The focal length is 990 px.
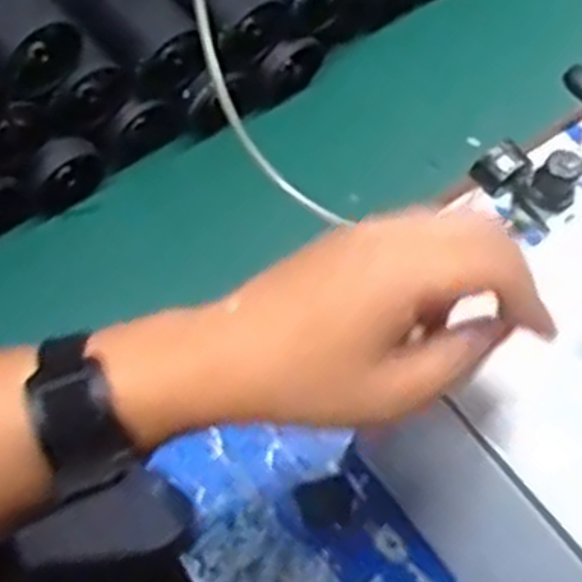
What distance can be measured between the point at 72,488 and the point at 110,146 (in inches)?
11.93

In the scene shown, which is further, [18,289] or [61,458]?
[18,289]

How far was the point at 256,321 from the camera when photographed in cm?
40.8

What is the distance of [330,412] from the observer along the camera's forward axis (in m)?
0.402

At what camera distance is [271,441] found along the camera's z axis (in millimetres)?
620

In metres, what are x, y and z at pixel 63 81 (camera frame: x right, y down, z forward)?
(-0.140, -0.128, 0.587)

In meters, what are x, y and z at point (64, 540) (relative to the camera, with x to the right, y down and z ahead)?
(-0.091, 0.099, 0.401)

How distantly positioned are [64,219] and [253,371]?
0.309 metres

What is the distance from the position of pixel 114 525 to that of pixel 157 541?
0.75 inches

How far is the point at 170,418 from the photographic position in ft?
1.345

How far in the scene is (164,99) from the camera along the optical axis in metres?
0.649

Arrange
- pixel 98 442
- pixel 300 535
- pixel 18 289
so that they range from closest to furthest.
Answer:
pixel 98 442
pixel 300 535
pixel 18 289

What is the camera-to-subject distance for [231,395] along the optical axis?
0.405 metres

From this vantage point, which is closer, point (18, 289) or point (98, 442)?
point (98, 442)

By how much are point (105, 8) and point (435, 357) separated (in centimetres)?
34.4

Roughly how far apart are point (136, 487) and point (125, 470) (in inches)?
0.45

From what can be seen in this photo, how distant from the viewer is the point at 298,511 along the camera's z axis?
0.607 metres

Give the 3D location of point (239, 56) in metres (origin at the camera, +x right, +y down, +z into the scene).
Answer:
(-0.034, -0.157, 0.652)

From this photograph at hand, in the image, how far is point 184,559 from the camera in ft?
1.913

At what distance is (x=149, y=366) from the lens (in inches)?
15.96

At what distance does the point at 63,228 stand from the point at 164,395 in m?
0.295

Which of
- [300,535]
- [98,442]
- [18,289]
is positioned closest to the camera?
[98,442]

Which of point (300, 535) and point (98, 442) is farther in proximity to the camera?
point (300, 535)
